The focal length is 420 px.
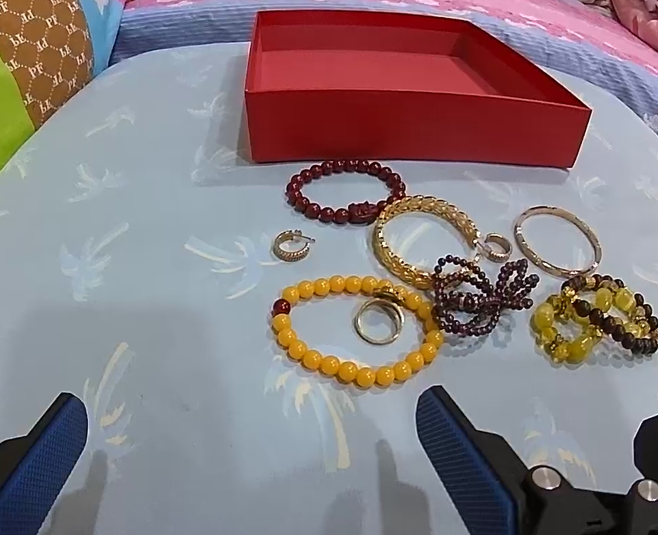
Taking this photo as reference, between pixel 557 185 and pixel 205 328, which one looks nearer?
pixel 205 328

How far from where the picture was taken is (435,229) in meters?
0.223

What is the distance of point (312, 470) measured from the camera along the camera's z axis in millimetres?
134

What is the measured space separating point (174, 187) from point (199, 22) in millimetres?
366

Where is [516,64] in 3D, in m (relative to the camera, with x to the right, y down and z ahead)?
(0.180, -0.182, 0.328)

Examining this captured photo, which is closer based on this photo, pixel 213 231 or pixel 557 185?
pixel 213 231

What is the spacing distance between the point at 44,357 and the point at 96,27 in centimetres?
42.7

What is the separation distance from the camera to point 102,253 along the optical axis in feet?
0.646

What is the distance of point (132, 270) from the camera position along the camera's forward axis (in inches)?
7.49

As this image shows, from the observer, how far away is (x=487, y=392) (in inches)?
6.24

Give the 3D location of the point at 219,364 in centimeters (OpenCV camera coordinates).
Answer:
(-4.3, 3.9, 15.9)

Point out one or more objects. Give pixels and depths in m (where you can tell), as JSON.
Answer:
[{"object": "small hoop earring", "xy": [291, 246]}, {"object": "empty red box", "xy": [413, 128], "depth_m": 0.247}, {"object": "yellow bead bracelet", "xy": [355, 330]}, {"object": "thin gold bangle", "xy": [557, 241]}, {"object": "gold chain bracelet", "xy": [423, 241]}, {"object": "purple bead strand", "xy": [481, 296]}]

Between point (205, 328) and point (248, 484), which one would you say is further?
point (205, 328)

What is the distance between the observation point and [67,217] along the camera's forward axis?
0.216 metres

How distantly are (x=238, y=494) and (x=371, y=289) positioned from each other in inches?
4.04

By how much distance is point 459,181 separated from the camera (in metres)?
0.255

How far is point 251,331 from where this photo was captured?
0.172 m

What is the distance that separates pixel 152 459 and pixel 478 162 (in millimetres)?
258
